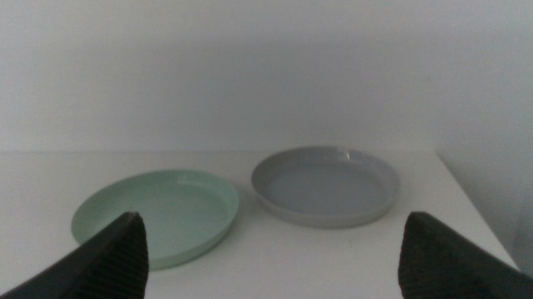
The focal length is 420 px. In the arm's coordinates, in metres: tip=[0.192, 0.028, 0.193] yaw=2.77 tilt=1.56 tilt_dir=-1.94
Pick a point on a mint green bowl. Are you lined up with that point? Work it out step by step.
Mint green bowl: at (184, 201)
Going straight down, the gripper lands: below the image
Error right in the image ≈ -0.092 m
Error up in the image ≈ 0.356 m
Image right, in the arm's axes = (cos(yaw), sin(yaw)) = (cos(2.77), sin(2.77)) = (-0.932, 0.363)
Image up, in the arm's axes = (-sin(yaw), cos(yaw)) = (-0.363, -0.932)
Move = error right * image right + error up * image up = -0.092 * (-0.932, 0.363) + 0.356 * (-0.363, -0.932) = (-0.043, -0.365) m
Goal = tip + move = (0.192, 0.028) + (-0.043, -0.365) = (0.149, -0.337) m
Length of the move = sqrt((-0.043)^2 + (-0.365)^2) = 0.368 m
Lined up (within 0.02 m)? 0.368 >= 0.02, so no
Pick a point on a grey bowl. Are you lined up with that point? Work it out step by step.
Grey bowl: at (327, 187)
Going straight down, the gripper lands: below the image
Error right in the image ≈ 0.090 m
Error up in the image ≈ 0.388 m
Image right, in the arm's axes = (cos(yaw), sin(yaw)) = (cos(2.77), sin(2.77)) = (-0.932, 0.363)
Image up, in the arm's axes = (-sin(yaw), cos(yaw)) = (-0.363, -0.932)
Move = error right * image right + error up * image up = 0.090 * (-0.932, 0.363) + 0.388 * (-0.363, -0.932) = (-0.225, -0.329) m
Goal = tip + move = (0.192, 0.028) + (-0.225, -0.329) = (-0.033, -0.301) m
Length of the move = sqrt((-0.225)^2 + (-0.329)^2) = 0.399 m
Lined up (within 0.02 m)? 0.399 >= 0.02, so no
